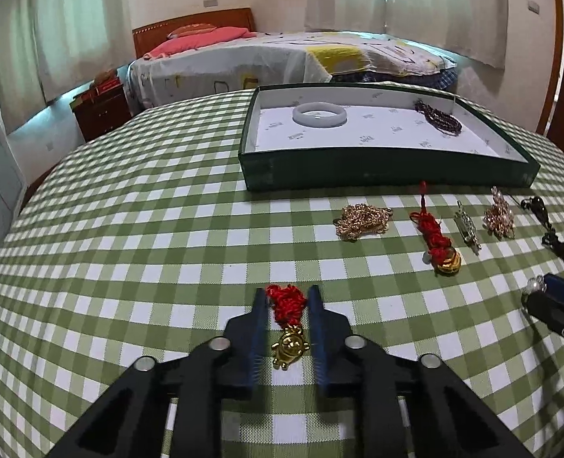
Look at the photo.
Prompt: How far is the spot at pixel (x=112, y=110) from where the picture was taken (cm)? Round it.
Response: roughly 149 centimeters

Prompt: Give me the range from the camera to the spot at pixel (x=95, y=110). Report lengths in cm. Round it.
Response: roughly 138 centimeters

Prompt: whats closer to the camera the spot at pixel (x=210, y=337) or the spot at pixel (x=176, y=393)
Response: the spot at pixel (x=176, y=393)

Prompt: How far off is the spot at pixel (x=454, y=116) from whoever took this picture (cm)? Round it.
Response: roughly 32 centimeters

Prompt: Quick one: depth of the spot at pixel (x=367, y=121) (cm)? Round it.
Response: roughly 29 centimeters

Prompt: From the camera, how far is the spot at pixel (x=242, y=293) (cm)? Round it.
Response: roughly 14 centimeters

